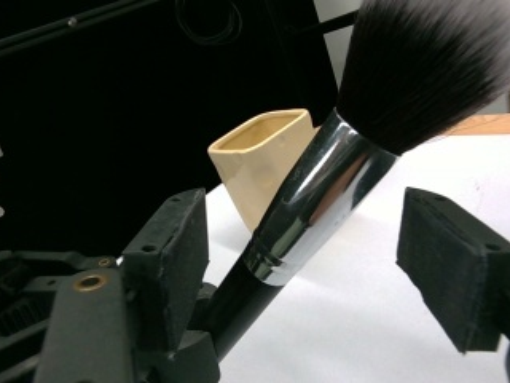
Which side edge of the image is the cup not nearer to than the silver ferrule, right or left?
right
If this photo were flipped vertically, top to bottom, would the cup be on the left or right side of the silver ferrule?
left
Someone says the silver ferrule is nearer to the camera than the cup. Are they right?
yes
